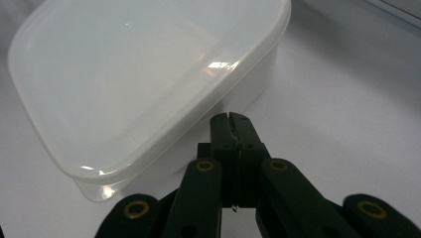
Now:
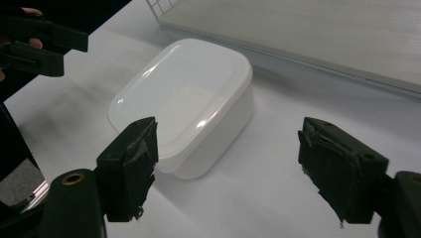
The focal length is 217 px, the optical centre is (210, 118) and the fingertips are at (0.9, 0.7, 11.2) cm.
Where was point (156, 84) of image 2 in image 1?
[97, 13]
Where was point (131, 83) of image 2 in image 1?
[47, 7]
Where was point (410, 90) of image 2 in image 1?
out of view
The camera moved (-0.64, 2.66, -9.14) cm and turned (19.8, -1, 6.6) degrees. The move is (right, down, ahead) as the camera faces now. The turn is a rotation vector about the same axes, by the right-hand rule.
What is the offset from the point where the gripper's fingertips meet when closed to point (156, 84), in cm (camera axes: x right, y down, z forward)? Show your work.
In image 1: (97, 13)
Lens distortion: small
With the camera's turn undone = (97, 13) rotated by (-19.8, 1, -6.6) degrees = (105, 107)
Parallax in x = 105 − 156 = -51 px
Pixels from centre = 105 − 210 = -105 px
Depth = (focal length × move right − pixels from centre × move ahead) ÷ parallax = (217 × (-0.64) − (-105) × (-9.14)) ÷ (-51) = (-138.88 − 959.7) ÷ (-51) = -1098.58 ÷ (-51) = 21.5 cm
Right of the camera = (x − centre x) × depth ÷ focal length = (156 − 210) × 21.5 ÷ 217 = -5.4 cm
Down from the camera = (y − centre y) × depth ÷ focal length = (84 − 118) × 21.5 ÷ 217 = -3.4 cm
From the fingertips = (right, down, depth) − fingertips = (-5.4, -3.4, 21.5) − (0.9, 0.7, 11.2) = (-6.3, -4.1, 10.3) cm
Between the fingers? no
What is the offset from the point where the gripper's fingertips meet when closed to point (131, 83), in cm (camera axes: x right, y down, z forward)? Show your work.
In image 1: (47, 7)
Lens distortion: small
With the camera's turn undone = (47, 7) rotated by (-19.8, 1, -6.6) degrees = (61, 107)
Parallax in x = 61 − 131 = -70 px
Pixels from centre = 61 − 210 = -149 px
Depth = (focal length × move right − pixels from centre × move ahead) ÷ parallax = (217 × (-0.64) − (-149) × (-9.14)) ÷ (-70) = (-138.88 − 1361.86) ÷ (-70) = -1500.74 ÷ (-70) = 21.4 cm
Right of the camera = (x − centre x) × depth ÷ focal length = (131 − 210) × 21.4 ÷ 217 = -7.8 cm
Down from the camera = (y − centre y) × depth ÷ focal length = (83 − 118) × 21.4 ÷ 217 = -3.5 cm
From the fingertips = (right, down, depth) − fingertips = (-7.8, -3.5, 21.4) − (0.9, 0.7, 11.2) = (-8.7, -4.2, 10.2) cm
Between the fingers? no
